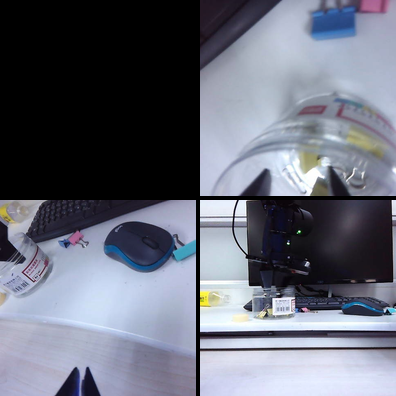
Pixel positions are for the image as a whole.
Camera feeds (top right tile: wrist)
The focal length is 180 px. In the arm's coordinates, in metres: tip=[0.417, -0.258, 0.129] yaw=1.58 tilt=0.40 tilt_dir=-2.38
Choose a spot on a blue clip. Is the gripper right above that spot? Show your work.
Blue clip: at (333, 23)
Where the gripper would land: (321, 138)
Error right in the image ~ 0.008 m
Error up in the image ~ 0.077 m
Image right, in the arm's axes = (cos(yaw), sin(yaw)) = (cos(1.58), sin(1.58)) = (-0.009, 1.000)
Image up, in the arm's axes = (-sin(yaw), cos(yaw)) = (-1.000, -0.009)
Move = error right * image right + error up * image up = 0.008 * (-0.009, 1.000) + 0.077 * (-1.000, -0.009) = (-0.077, 0.007) m
Target = tip + move = (0.417, -0.258) + (-0.077, 0.007) = (0.340, -0.251) m
Length of the move = sqrt((-0.077)**2 + 0.007**2) = 0.077 m
Lined up (within 0.02 m)? 0.077 >= 0.02, so no
